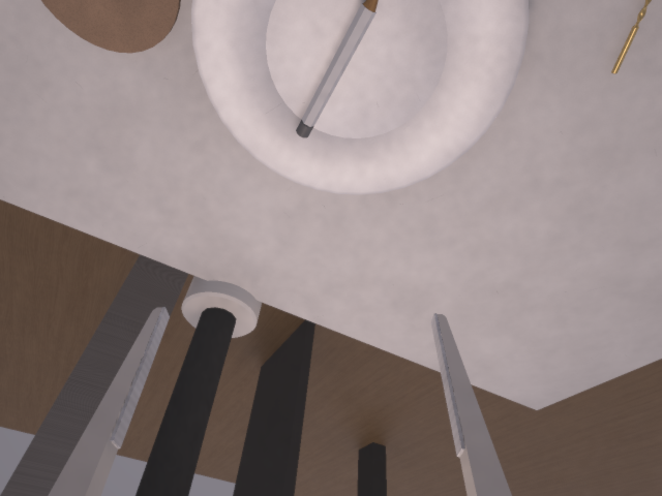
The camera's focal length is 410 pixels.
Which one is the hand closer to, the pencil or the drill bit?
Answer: The pencil.
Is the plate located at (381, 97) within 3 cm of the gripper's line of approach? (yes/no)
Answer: No.
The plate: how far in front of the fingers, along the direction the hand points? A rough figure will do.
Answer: Approx. 21 cm.
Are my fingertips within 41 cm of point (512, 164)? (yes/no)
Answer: Yes.
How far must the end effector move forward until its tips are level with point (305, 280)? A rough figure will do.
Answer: Approx. 22 cm.
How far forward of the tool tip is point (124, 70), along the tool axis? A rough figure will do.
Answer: Approx. 23 cm.
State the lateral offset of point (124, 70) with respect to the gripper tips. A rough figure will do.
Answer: Left 15 cm.
